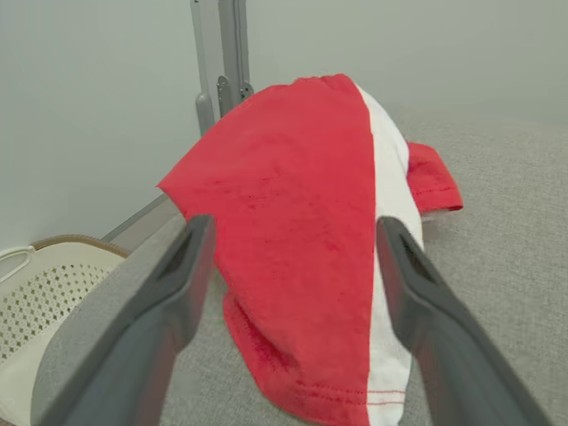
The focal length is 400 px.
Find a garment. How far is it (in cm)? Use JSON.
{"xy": [302, 236], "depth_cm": 22.7}
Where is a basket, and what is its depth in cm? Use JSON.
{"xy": [14, 311], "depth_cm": 60.0}
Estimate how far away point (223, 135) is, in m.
0.30
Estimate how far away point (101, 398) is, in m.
0.06
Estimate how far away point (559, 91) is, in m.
0.67
